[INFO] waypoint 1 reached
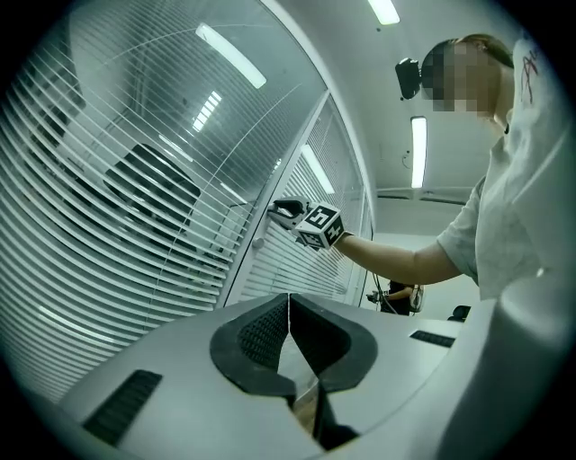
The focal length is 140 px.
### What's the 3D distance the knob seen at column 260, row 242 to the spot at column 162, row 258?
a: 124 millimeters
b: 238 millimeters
b

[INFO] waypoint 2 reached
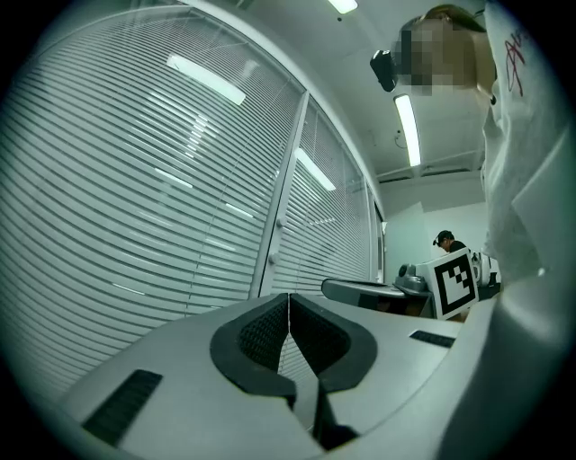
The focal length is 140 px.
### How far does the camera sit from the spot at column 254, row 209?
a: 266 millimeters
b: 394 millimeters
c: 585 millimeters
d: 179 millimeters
b

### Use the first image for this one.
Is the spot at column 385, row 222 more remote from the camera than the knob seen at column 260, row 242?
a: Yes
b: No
a

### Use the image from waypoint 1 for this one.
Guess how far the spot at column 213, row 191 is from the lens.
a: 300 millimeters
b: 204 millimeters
a

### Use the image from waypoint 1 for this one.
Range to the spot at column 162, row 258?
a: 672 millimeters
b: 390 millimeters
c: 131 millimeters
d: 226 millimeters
d

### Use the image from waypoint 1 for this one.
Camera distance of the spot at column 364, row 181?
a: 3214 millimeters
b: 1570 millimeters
b

